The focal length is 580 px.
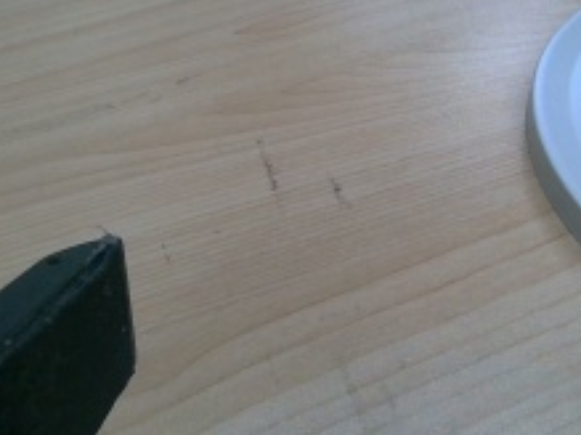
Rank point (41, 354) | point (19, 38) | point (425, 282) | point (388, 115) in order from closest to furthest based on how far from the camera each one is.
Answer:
point (41, 354), point (425, 282), point (388, 115), point (19, 38)

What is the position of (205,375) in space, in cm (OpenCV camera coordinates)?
(-2.5, 4.6, 17.1)

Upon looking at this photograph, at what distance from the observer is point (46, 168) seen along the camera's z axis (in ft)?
0.792

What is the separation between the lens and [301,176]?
217 mm

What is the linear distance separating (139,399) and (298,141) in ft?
0.368

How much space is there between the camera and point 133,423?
0.541ft

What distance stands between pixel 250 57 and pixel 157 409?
0.550 ft

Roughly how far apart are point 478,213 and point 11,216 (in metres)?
0.173

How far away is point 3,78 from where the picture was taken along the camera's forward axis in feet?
0.946

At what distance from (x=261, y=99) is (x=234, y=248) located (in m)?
0.079

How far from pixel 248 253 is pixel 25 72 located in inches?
6.60

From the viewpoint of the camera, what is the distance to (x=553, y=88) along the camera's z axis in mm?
210

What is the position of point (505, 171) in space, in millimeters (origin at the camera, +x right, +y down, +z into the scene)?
(78, -17, 203)

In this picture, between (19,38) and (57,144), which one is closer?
(57,144)

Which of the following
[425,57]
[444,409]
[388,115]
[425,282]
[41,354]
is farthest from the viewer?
[425,57]

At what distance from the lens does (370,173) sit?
212mm

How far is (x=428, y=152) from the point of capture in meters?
0.215

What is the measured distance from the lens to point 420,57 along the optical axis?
0.253m

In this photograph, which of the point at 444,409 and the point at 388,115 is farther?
the point at 388,115

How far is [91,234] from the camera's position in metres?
0.214

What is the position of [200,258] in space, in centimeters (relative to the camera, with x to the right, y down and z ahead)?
(-3.0, 1.4, 19.9)

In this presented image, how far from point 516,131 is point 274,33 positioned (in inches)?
5.02

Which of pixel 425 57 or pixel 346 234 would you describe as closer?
pixel 346 234
